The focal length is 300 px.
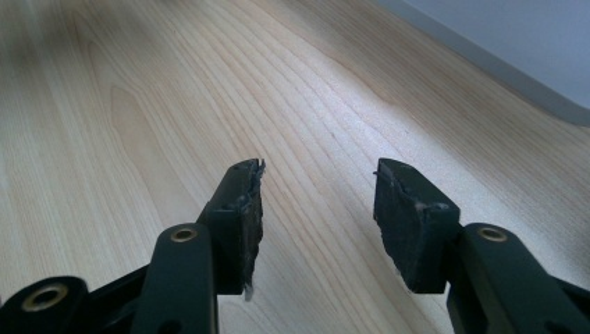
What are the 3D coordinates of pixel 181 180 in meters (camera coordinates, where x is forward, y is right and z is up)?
(0.179, -0.067, -0.008)

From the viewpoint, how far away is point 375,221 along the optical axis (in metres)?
0.142

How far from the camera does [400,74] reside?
16.1 centimetres

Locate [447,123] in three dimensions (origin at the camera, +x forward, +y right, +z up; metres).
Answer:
(0.147, 0.074, 0.021)

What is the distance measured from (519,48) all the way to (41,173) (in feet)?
0.991

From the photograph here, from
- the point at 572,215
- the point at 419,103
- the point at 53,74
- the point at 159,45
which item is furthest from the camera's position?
the point at 53,74

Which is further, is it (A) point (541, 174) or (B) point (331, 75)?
(B) point (331, 75)

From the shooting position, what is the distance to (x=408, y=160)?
146 millimetres

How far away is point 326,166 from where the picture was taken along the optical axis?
0.157 metres

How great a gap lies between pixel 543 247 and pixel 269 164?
12.7 cm

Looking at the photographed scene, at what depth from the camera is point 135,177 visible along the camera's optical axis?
189 millimetres

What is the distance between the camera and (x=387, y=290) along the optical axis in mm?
131

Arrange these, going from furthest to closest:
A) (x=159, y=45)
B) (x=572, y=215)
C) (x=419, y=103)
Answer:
(x=159, y=45), (x=419, y=103), (x=572, y=215)

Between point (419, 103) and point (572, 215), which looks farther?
point (419, 103)

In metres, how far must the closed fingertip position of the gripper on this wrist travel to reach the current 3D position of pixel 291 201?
0.046

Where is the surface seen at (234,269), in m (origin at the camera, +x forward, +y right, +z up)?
(0.076, -0.015, -0.026)

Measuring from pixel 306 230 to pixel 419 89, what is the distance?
0.092m

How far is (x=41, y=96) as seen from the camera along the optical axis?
24.0cm

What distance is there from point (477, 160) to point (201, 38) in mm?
187

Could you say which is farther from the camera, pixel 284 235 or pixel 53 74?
pixel 53 74

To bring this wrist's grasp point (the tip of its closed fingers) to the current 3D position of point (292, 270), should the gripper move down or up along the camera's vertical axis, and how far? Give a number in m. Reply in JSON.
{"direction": "down", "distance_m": 0.043}

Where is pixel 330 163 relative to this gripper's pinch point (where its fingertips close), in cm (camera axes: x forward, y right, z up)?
(4.4, 1.0, 0.8)

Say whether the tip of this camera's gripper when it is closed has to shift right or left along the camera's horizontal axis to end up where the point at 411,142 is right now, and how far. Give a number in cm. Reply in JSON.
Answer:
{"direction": "right", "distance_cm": 4.9}

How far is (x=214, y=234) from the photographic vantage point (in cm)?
7.3

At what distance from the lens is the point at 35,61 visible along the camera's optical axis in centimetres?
25.6

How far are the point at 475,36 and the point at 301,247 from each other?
13.3cm

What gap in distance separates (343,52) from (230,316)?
154 millimetres
